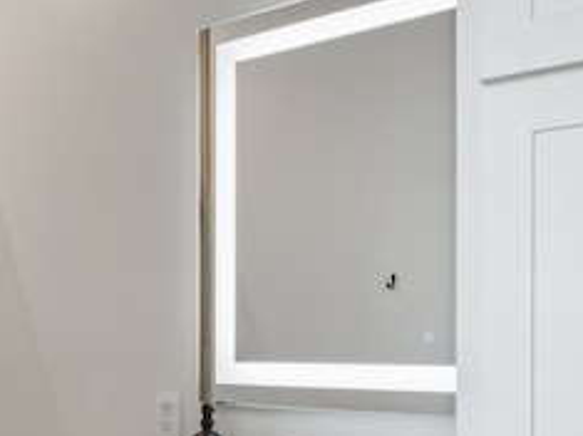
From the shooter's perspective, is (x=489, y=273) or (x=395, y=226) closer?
(x=489, y=273)

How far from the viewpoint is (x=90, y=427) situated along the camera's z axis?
188 centimetres

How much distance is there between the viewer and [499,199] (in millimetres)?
1009

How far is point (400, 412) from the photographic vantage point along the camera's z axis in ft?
4.98

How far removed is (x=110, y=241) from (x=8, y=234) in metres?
0.39

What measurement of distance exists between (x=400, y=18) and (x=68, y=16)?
35.8 inches

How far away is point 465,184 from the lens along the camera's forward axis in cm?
104

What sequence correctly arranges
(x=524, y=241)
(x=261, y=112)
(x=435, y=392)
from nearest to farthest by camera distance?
(x=524, y=241) → (x=435, y=392) → (x=261, y=112)

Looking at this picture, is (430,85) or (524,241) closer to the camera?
(524,241)

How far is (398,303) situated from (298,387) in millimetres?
272

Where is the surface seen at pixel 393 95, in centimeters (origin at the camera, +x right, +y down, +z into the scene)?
(19, -23, 163)

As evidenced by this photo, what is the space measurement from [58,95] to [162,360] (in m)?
0.78

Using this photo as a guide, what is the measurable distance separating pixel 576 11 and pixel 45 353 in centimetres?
150

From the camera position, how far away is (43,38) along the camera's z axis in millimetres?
2113

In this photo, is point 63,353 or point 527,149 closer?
point 527,149

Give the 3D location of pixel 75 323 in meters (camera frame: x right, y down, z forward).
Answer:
(-0.56, 0.27, 1.94)

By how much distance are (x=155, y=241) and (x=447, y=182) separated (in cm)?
68

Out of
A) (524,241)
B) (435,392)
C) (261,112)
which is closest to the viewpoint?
(524,241)

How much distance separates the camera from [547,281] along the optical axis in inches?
38.3

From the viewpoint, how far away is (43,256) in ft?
6.66

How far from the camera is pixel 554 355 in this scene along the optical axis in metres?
0.96

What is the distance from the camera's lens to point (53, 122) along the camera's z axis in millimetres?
2065

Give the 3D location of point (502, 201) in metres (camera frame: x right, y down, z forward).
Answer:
(0.25, -0.01, 1.01)
